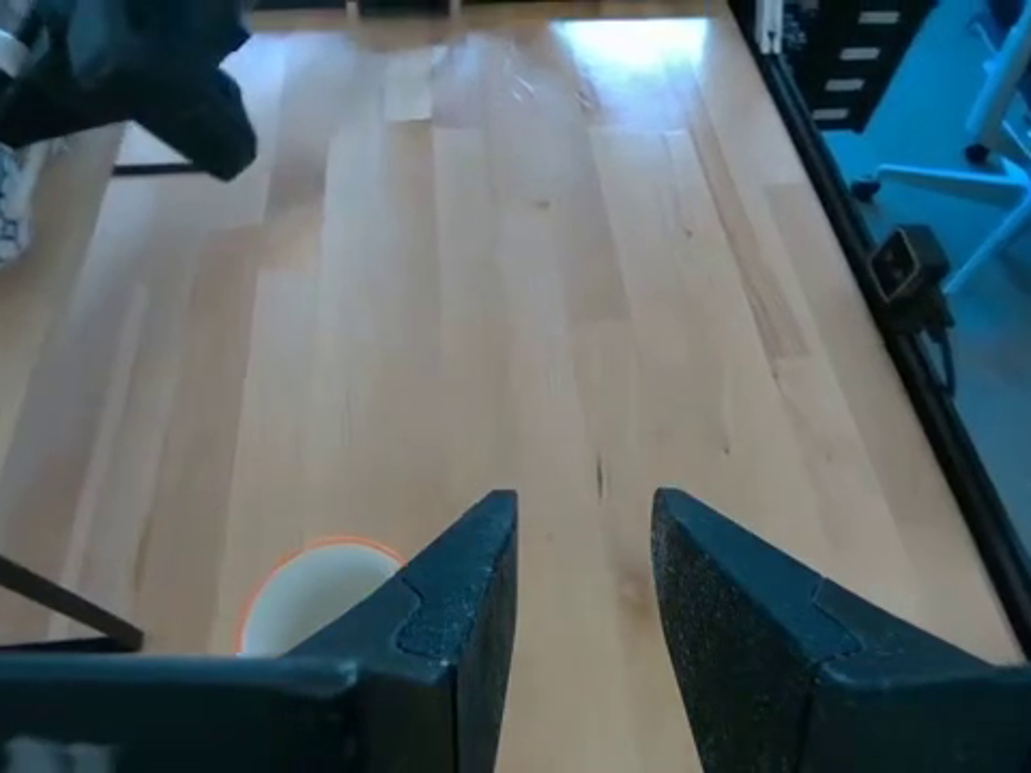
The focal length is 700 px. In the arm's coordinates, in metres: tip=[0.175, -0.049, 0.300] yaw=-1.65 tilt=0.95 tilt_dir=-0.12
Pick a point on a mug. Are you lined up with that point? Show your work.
Mug: at (331, 576)
Spot straight below the gripper: (506, 762)
Gap right in the image ≈ -0.086 m
Gap up in the image ≈ 0.067 m
Image right, in the arm's axes = (cos(yaw), sin(yaw)) = (cos(-1.65), sin(-1.65)) = (-0.079, -0.997)
Image up, in the arm's axes = (-sin(yaw), cos(yaw)) = (0.997, -0.079)
Move = gap right × image right + gap up × image up = -0.086 × (-0.079, -0.997) + 0.067 × (0.997, -0.079) = (0.074, 0.080) m
Target = tip + move = (0.175, -0.049) + (0.074, 0.080) = (0.249, 0.031) m
Length of the move = √(0.074² + 0.080²) = 0.109 m
Lined up (within 0.02 m)? 0.109 ≥ 0.02, so no
